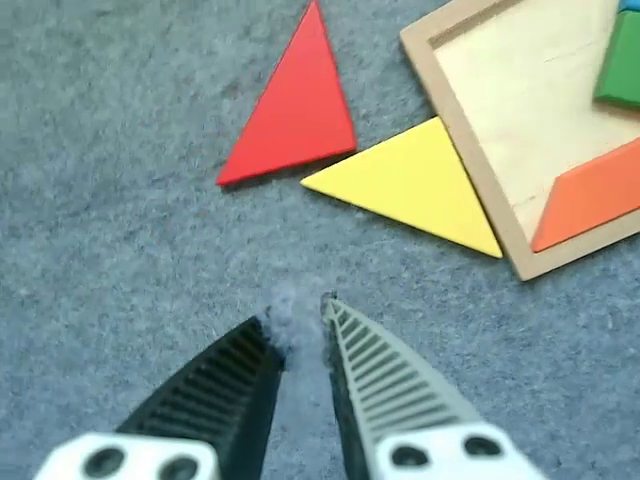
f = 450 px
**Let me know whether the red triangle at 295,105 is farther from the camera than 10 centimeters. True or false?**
true

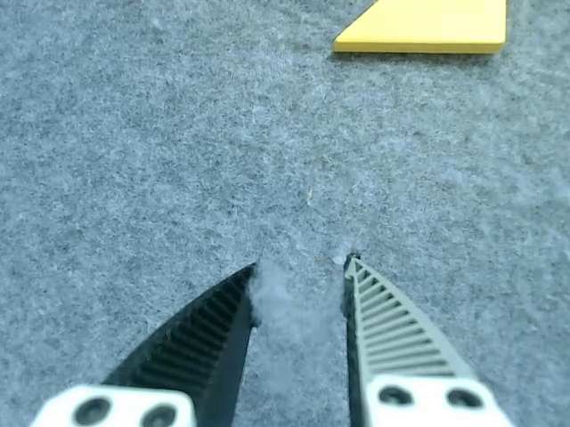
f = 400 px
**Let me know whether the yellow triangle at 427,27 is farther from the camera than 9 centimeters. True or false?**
true

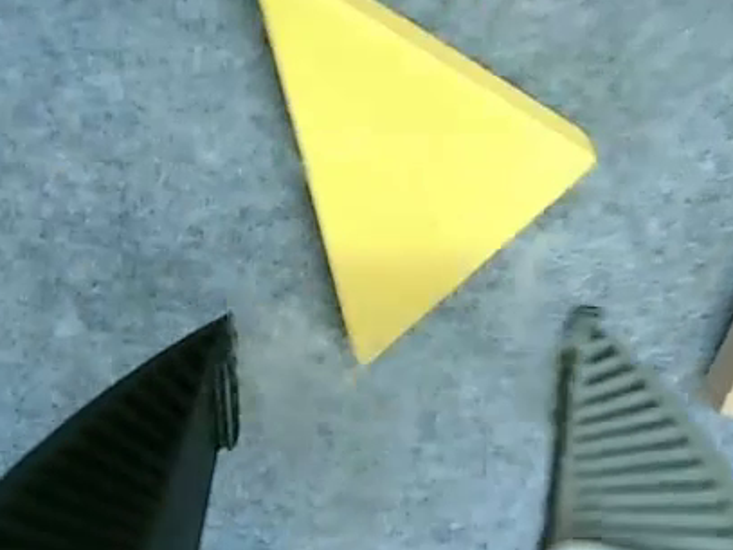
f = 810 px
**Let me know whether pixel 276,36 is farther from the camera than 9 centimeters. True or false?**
true

